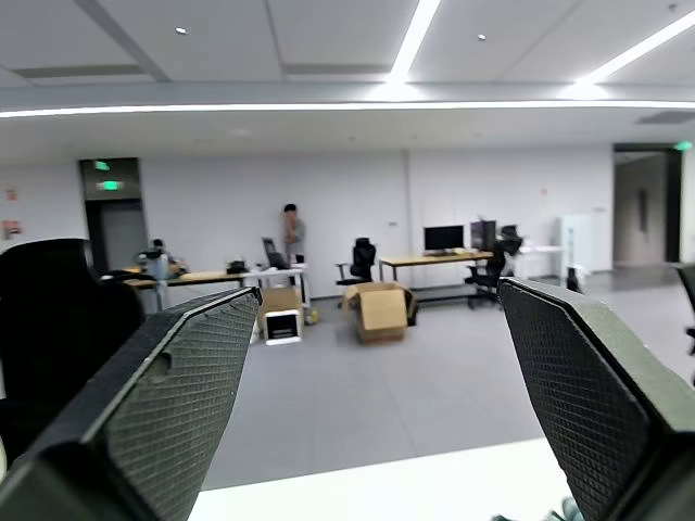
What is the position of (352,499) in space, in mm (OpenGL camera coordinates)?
(-11, -295, -439)

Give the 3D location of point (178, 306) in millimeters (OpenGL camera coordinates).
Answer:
(-40, -6, -73)

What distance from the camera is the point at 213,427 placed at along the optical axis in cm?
7.4

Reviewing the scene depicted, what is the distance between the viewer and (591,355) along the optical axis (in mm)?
60

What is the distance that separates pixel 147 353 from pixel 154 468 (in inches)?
0.78

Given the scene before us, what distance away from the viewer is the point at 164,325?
6.6cm

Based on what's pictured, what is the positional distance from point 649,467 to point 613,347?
0.019m

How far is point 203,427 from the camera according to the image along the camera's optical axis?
71 mm

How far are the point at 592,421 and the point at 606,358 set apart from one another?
1.3 cm

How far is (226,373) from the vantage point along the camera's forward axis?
0.080 meters

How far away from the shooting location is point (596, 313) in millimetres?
66

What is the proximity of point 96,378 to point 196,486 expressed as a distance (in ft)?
0.101

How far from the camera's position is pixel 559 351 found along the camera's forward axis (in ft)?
0.226

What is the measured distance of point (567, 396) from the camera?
0.221ft

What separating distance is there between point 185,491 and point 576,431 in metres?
0.078

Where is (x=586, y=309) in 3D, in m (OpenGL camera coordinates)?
(0.046, -0.006, -0.067)

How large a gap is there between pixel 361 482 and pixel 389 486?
0.132 ft

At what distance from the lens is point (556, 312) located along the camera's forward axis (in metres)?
0.070
